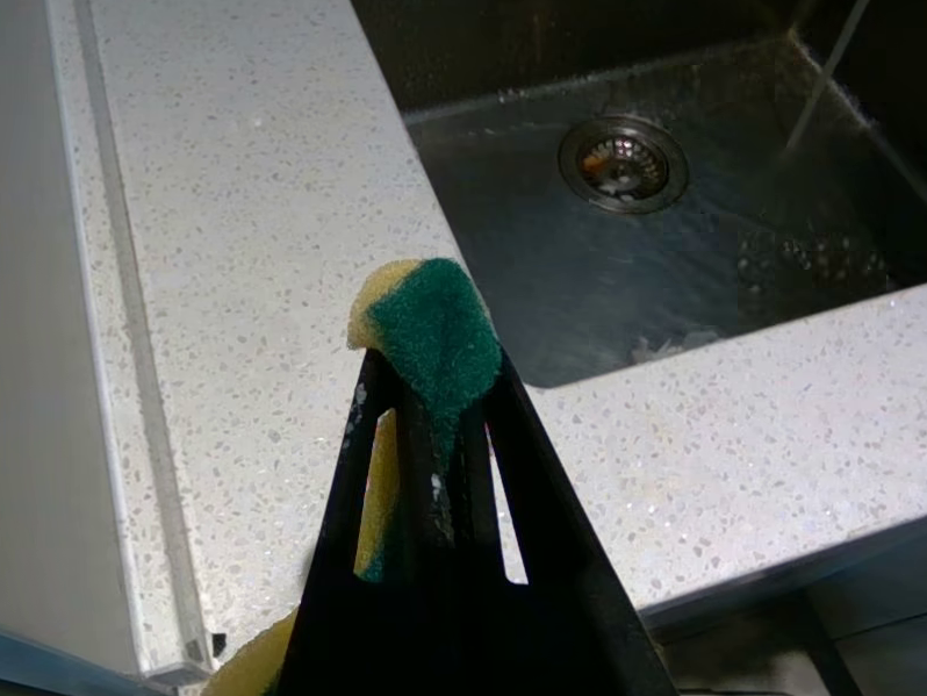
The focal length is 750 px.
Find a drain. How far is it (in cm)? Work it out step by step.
Location: (622, 160)
Opposite edges: (559, 164), (685, 164)
Apparent size = 685 - 559 = 126 px
Real size: about 12.0 cm
Distance from the camera = focal length * real size / apparent size = 750 * 12.0 / 126 = 71.4 cm
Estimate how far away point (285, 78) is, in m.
0.440
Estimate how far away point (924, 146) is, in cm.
65.4
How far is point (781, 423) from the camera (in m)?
0.338
